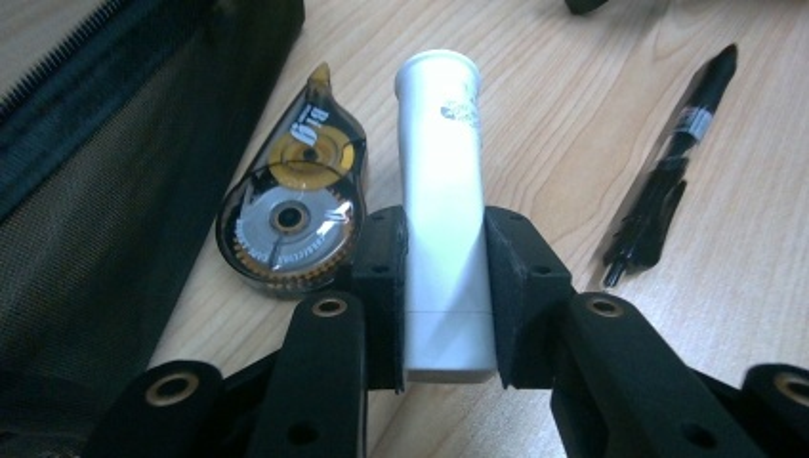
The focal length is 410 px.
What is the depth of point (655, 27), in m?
0.21
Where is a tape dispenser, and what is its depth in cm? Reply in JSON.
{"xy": [290, 214], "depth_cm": 13.4}
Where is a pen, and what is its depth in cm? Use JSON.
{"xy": [670, 172], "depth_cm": 15.0}
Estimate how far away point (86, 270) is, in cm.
9.5
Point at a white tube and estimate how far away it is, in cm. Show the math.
Location: (443, 212)
Edge pixels: (406, 217), (484, 214)
Span in pixels = √((484 − 406)² + (217 − 214)²) = 78 px
Actual span ≈ 2.0 cm
Depth = focal length × actual span / span in pixels = 410 × 2.0 / 78 = 10.5 cm
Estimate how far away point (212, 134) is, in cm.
13.6
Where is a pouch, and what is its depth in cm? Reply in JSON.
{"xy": [103, 161], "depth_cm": 9.0}
